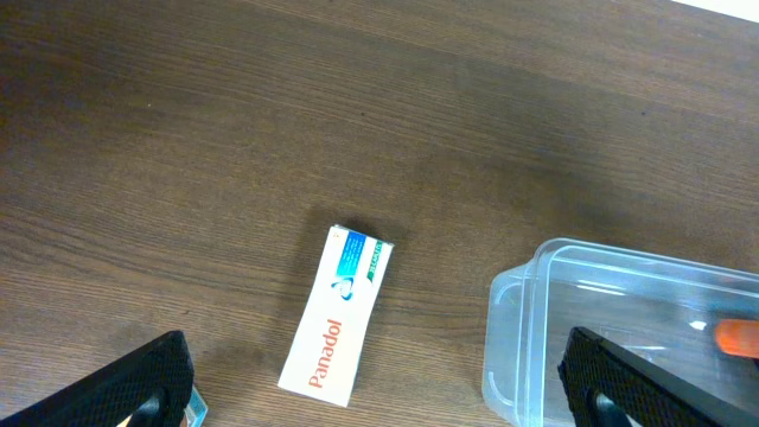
<question>wondering how long the box near (317, 375) is</question>
<answer>12.0 centimetres.</answer>
<question>Ranking the box near (317, 375) and the container by distance from the camera, which comes out farther?</question>
<answer>The container.</answer>
<question>How wide is the box near (317, 375), so I know how far to open the claw?</question>
<answer>4.7 centimetres.</answer>
<question>Between the container near (649, 300) and the box near (317, 375), what's the distance?</question>
<answer>30.3 centimetres.</answer>
